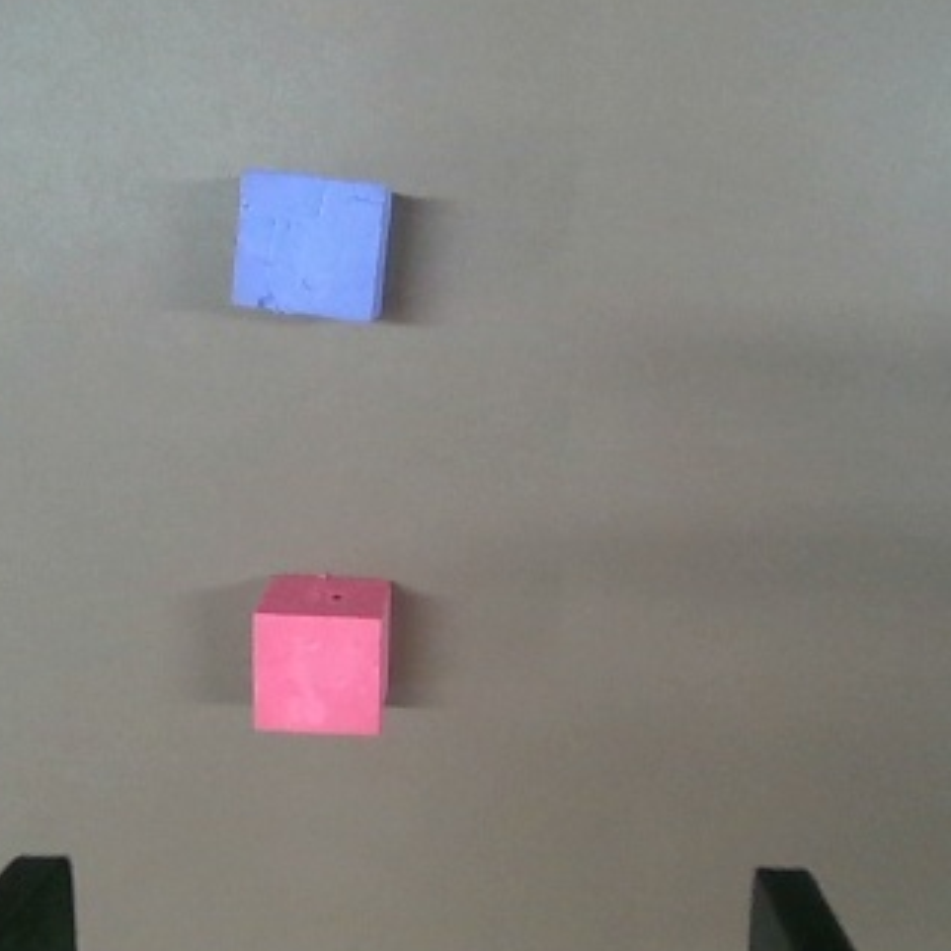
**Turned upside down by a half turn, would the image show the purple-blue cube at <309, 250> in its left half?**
no

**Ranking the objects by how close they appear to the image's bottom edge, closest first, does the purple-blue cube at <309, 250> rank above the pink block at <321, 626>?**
no

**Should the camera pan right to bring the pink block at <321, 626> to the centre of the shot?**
no

